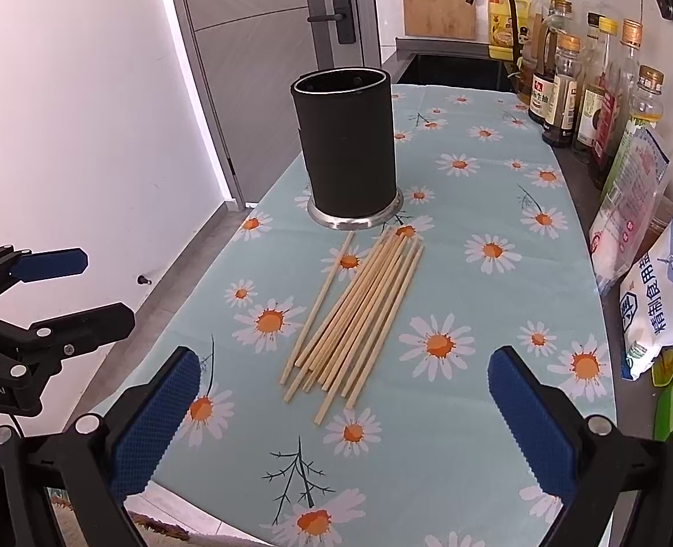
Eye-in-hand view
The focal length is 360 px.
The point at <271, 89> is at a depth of 142 centimeters.
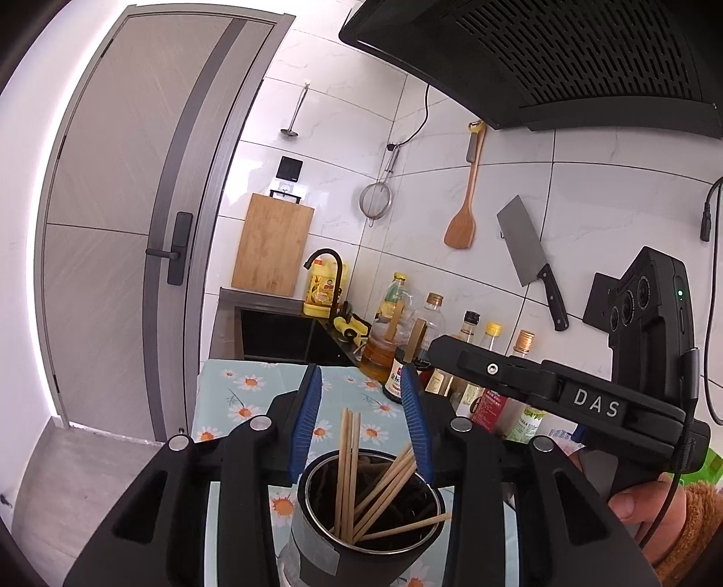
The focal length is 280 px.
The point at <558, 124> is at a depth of 39 centimeters.
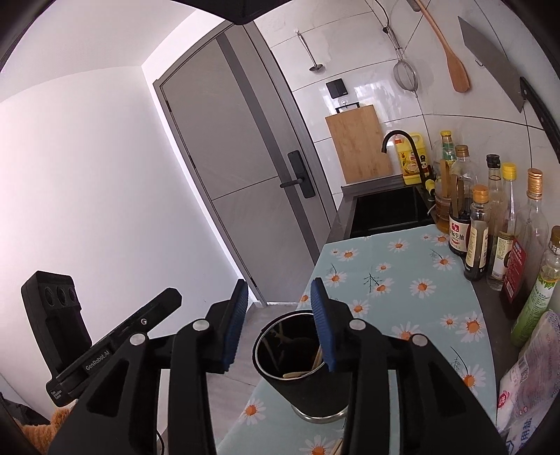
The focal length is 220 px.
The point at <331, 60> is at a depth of 77 centimeters.
